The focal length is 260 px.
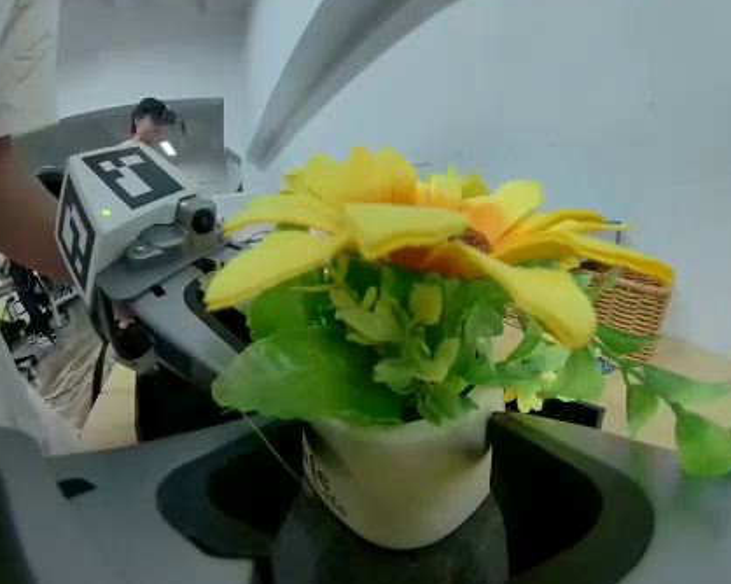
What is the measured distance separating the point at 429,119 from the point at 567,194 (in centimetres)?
34.5

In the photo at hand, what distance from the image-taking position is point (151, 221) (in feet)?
0.502

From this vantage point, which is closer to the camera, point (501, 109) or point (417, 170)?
point (501, 109)

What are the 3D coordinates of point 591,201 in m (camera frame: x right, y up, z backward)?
(0.313, 0.126, -0.281)

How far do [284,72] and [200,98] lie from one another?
5.940 ft

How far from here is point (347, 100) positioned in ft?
2.540

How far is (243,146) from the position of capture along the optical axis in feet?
7.103

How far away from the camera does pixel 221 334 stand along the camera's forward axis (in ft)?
0.441

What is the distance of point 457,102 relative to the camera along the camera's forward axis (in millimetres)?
428

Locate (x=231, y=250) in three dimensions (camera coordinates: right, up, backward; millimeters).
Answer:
(-105, 32, -198)

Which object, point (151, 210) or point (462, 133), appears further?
point (462, 133)

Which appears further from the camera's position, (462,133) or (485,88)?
(462,133)

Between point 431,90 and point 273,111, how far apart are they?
1.114 meters

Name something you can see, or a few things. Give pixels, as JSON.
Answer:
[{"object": "pot", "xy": [401, 478]}]

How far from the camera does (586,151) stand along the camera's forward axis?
0.265 meters

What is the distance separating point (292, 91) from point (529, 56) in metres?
1.092

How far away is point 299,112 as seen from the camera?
1.179 m

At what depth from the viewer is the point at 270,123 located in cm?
139.2
